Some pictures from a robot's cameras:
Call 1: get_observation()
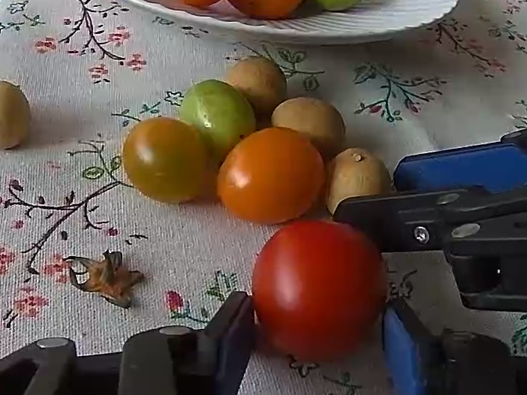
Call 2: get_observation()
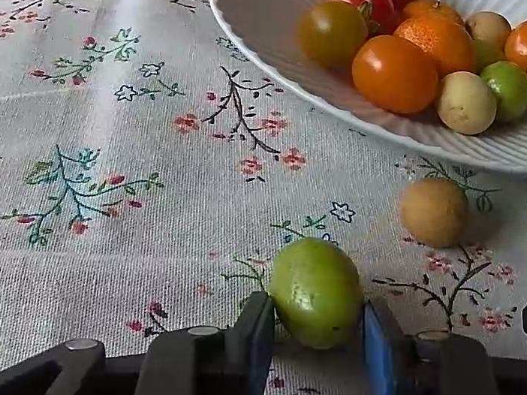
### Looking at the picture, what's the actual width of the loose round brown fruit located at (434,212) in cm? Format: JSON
{"estimate_cm": 2.5}

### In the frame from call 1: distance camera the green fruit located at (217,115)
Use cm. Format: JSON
{"estimate_cm": 19.5}

